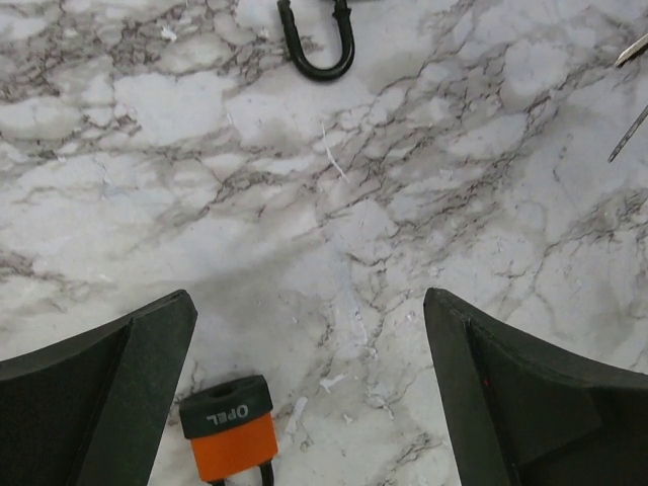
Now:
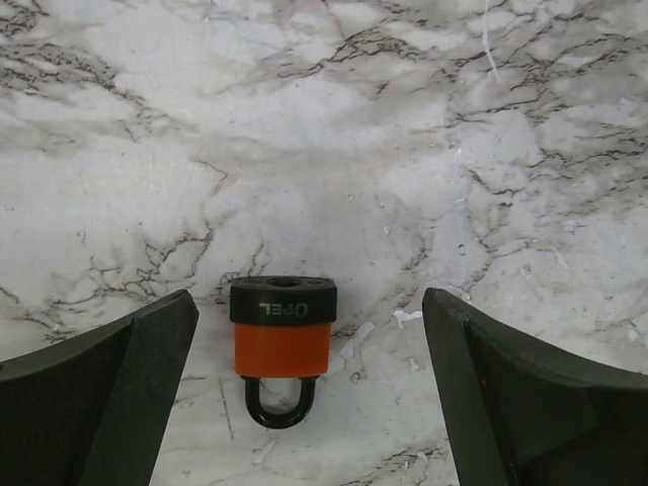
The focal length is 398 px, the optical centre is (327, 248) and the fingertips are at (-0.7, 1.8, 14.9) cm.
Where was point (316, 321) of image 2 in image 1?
[257, 415]
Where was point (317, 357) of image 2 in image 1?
[267, 442]
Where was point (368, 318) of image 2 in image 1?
[300, 394]
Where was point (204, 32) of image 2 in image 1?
[103, 208]
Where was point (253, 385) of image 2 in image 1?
[219, 485]
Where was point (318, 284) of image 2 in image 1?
[251, 383]
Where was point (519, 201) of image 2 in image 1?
[391, 266]
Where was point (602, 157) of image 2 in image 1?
[441, 215]
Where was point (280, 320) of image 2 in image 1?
[228, 425]
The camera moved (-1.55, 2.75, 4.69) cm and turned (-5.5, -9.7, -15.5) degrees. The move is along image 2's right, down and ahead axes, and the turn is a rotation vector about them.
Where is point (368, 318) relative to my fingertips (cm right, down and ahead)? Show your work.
In image 1: (300, 394)
Lens distortion: small
With the camera's turn undone = (300, 394) rotated by (5.5, 9.7, 15.5) degrees = (335, 349)
Shift in x = 335 − 368 = -33 px
Pixels from centre = 335 − 327 = 8 px
Depth = (focal length × move right − pixels from centre × move ahead) / shift = (398 × (-1.55) − 8 × 4.69) / (-33) = (-616.9 − 37.52) / (-33) = -654.42 / (-33) = 19.8 cm
Right of the camera = (x − centre x) × depth / focal length = (368 − 327) × 19.8 / 398 = 2.0 cm
Down from the camera = (y − centre y) × depth / focal length = (318 − 248) × 19.8 / 398 = 3.5 cm
From the fingertips = (right, down, depth) − fingertips = (2.0, 3.5, 19.8) − (-0.7, 1.8, 14.9) = (2.7, 1.7, 4.9) cm
Between the fingers? no
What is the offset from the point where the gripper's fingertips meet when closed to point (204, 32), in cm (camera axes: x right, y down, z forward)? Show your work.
In image 1: (103, 208)
Lens distortion: small
With the camera's turn undone = (103, 208) rotated by (5.5, 9.7, 15.5) degrees = (203, 127)
Shift in y = 127 − 32 = 95 px
Pixels from centre = 127 − 248 = -121 px
Depth = (focal length × move down − pixels from centre × move ahead) / shift = (398 × 2.75 − (-121) × 4.69) / 95 = (1094.5 − (-567.49)) / 95 = 1661.99 / 95 = 17.5 cm
Right of the camera = (x − centre x) × depth / focal length = (204 − 327) × 17.5 / 398 = -5.4 cm
Down from the camera = (y − centre y) × depth / focal length = (32 − 248) × 17.5 / 398 = -9.5 cm
From the fingertips = (right, down, depth) − fingertips = (-5.4, -9.5, 17.5) − (-0.7, 1.8, 14.9) = (-4.7, -11.3, 2.6) cm
Between the fingers? no
